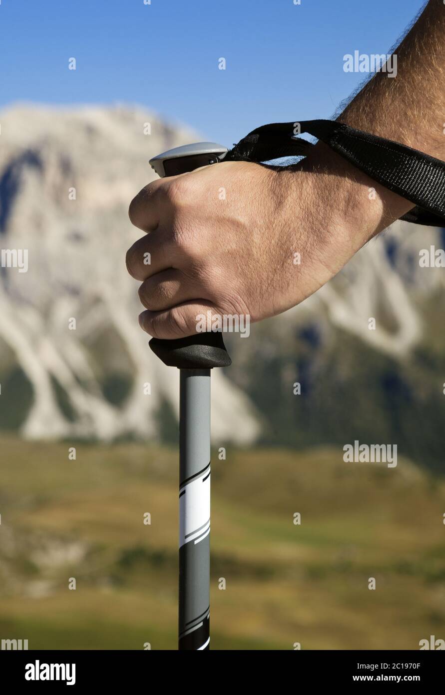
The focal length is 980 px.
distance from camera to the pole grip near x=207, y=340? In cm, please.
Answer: Depth: 55.1 cm.
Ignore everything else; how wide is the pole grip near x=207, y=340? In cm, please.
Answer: Around 4.0 cm, I'd say.
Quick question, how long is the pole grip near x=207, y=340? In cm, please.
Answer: Maybe 12.5 cm.
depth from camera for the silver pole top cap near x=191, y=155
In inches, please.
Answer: The camera is 21.9 in from the silver pole top cap near x=191, y=155.
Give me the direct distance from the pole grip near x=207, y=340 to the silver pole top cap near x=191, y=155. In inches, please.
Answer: Close to 4.1 in.
